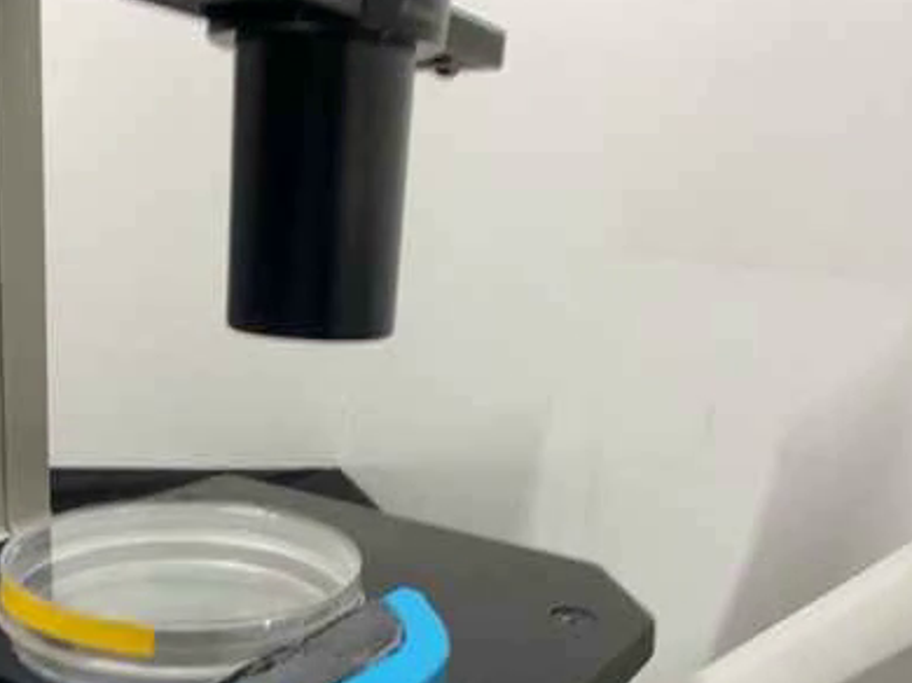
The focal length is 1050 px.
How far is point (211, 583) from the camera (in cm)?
29.2
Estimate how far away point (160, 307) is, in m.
1.189
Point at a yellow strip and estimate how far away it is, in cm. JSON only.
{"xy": [125, 639], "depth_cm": 23.4}
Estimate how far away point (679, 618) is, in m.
0.542
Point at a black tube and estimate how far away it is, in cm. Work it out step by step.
Pixel: (321, 92)
Opposite edges: (313, 338), (326, 29)
Apparent size = sqrt((326 - 313)^2 + (338 - 29)^2) = 309 px
Physical size ≈ 7.3 cm
Distance = focal length * physical size / apparent size = 1050 * 7.3 / 309 = 24.8 cm
